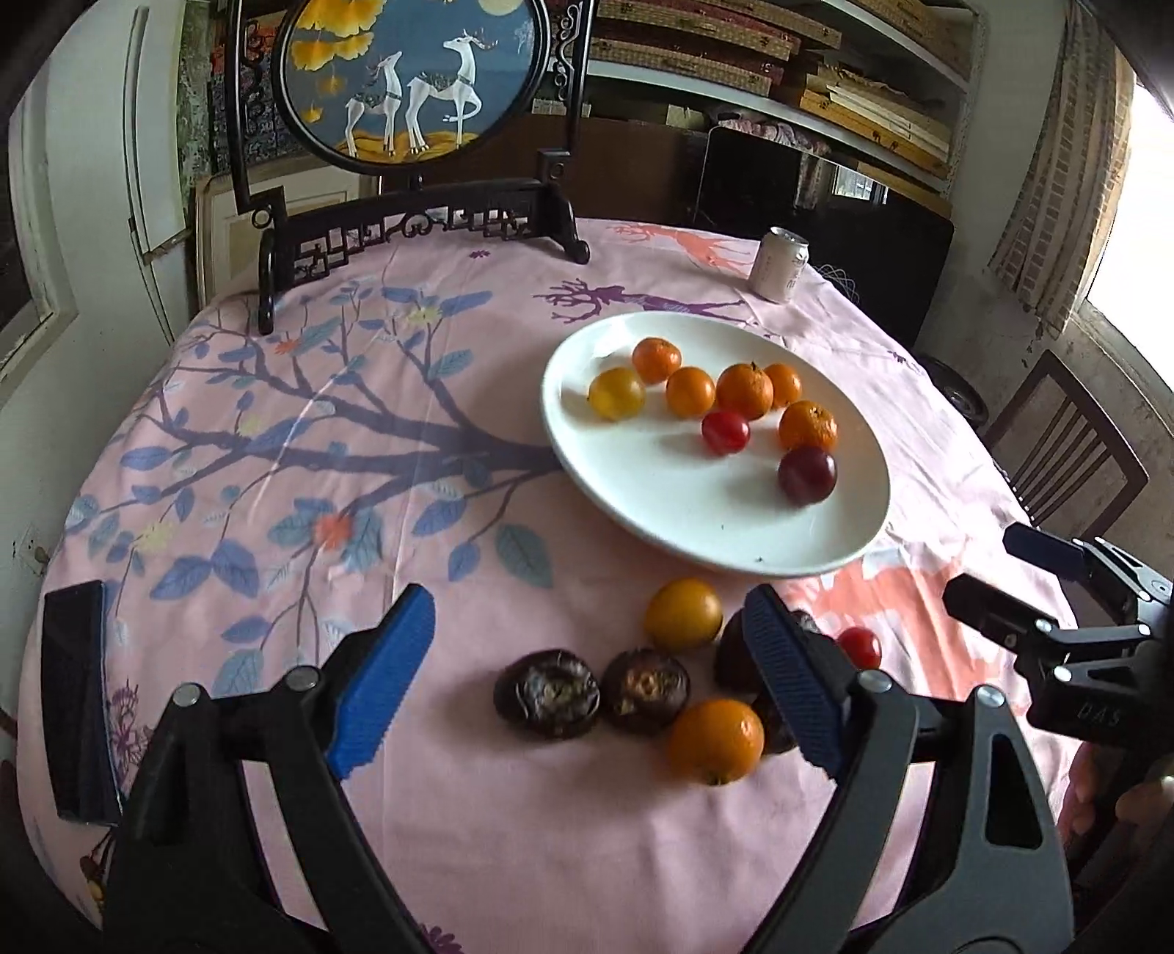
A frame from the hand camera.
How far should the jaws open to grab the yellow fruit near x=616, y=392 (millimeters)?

38 mm

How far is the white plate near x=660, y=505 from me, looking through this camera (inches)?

10 in

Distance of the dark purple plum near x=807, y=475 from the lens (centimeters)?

26 cm

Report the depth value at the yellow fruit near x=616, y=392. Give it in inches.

11 in

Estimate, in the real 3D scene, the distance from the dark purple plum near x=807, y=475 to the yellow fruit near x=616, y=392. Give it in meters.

0.13 m

